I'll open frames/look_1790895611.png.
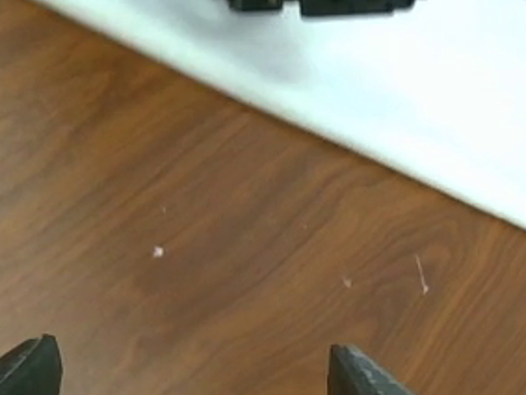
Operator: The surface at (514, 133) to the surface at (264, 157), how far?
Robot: 21.8 centimeters
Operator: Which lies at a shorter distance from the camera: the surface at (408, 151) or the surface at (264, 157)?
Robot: the surface at (264, 157)
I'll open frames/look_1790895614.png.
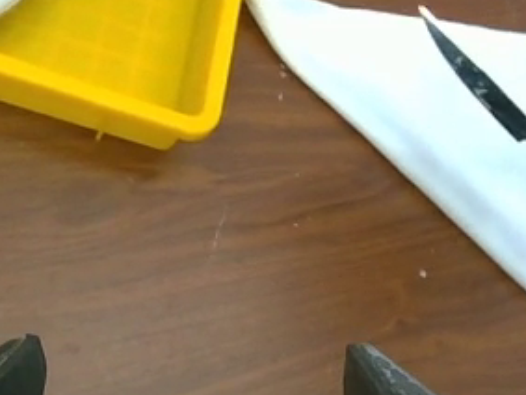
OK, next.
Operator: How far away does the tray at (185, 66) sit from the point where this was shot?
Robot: 51.0 centimeters
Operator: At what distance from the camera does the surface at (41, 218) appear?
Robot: 43.8 centimeters
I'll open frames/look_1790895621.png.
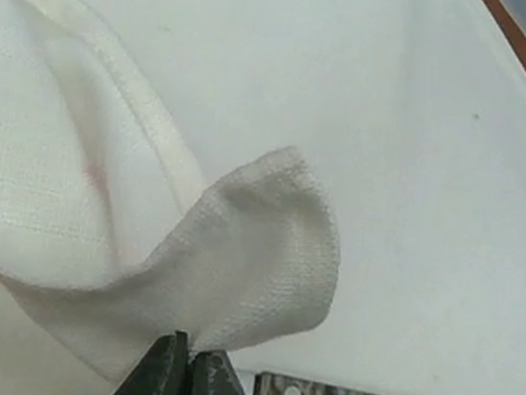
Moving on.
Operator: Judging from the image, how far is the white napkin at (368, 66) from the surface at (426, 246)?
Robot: 8.1 centimeters
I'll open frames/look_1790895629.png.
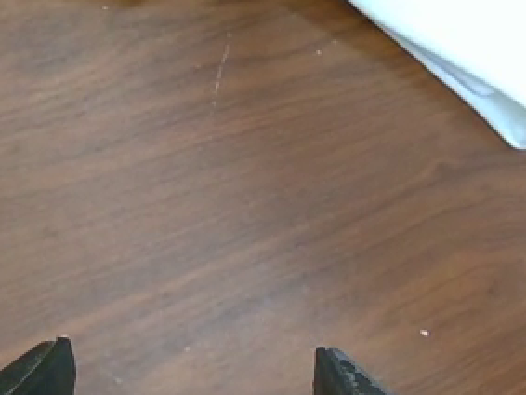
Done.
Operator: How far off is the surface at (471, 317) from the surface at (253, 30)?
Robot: 21.7 centimeters
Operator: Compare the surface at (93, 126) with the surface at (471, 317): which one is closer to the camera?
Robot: the surface at (93, 126)
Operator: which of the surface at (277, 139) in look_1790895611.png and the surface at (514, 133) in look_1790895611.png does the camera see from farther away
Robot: the surface at (514, 133) in look_1790895611.png
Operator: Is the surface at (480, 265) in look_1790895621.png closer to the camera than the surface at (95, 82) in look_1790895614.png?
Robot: yes
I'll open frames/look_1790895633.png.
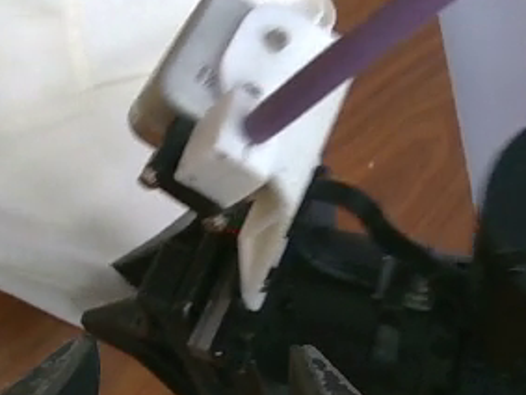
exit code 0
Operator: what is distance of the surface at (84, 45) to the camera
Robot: 34.3 centimeters
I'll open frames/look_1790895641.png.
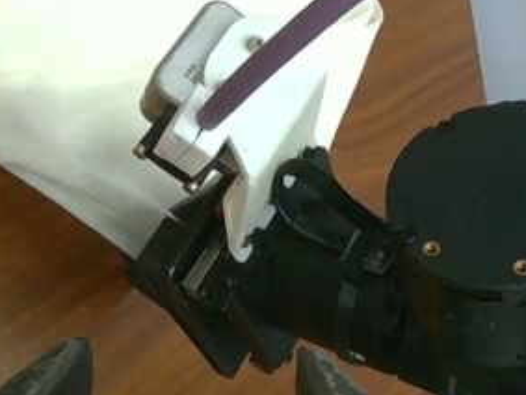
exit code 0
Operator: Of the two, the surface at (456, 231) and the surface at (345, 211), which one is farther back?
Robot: the surface at (345, 211)
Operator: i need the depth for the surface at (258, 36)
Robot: 22.9 centimeters
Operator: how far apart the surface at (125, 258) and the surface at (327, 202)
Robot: 14.1 centimeters
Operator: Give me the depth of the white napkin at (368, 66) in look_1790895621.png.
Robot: 31.6 centimeters
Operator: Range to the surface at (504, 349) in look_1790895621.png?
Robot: 30.0 centimeters
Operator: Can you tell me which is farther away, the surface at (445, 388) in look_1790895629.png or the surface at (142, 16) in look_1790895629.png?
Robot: the surface at (445, 388) in look_1790895629.png
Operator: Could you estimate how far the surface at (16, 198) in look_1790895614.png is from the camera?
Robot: 43.6 centimeters
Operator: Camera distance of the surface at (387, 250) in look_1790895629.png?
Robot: 42.6 centimeters
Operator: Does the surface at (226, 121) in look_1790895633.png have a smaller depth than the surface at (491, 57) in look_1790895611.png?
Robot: yes
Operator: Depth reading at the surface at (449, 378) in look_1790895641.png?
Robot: 24.5 centimeters
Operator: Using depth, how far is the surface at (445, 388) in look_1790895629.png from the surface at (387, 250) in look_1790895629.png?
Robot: 9.5 centimeters
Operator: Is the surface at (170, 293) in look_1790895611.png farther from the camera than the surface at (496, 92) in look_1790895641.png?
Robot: no
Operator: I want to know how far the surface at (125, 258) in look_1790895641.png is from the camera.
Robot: 37.3 centimeters
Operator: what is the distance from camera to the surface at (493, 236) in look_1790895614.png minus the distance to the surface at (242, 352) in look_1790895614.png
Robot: 10.9 centimeters
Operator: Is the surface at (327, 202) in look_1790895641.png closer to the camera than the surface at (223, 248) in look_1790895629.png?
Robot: yes
